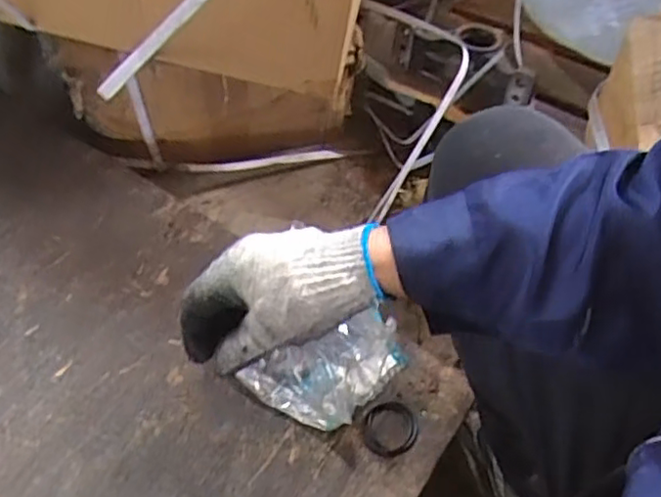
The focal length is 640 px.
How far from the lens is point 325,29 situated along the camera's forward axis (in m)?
0.843

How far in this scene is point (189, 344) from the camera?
424 millimetres

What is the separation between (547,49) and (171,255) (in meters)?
0.905

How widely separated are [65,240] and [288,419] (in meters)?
0.378

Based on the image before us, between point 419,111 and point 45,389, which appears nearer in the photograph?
point 45,389

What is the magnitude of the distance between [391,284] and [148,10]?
62.3 cm

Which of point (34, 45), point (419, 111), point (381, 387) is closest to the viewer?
point (381, 387)

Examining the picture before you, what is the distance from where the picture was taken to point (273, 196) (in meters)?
1.046

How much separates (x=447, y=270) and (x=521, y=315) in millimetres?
48

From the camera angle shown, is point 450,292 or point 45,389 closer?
point 450,292

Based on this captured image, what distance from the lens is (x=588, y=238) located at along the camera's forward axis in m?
0.351

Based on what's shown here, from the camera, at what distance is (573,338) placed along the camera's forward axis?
361 mm

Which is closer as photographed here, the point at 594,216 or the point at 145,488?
the point at 594,216

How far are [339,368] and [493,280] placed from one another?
0.369 m

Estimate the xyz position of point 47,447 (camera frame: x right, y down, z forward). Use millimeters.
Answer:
(-287, 201, 648)

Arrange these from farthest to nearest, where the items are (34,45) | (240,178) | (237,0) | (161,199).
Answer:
(34,45), (240,178), (161,199), (237,0)

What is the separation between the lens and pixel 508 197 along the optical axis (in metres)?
0.374

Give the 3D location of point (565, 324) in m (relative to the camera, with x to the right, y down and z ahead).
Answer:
(0.131, 0.042, 0.355)

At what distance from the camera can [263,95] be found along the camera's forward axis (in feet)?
3.167

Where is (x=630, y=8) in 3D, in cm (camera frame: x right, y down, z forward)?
(45.7, -36.6, 97.6)

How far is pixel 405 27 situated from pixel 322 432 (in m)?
0.732

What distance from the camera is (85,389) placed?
68.6cm

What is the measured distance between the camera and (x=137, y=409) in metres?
0.675
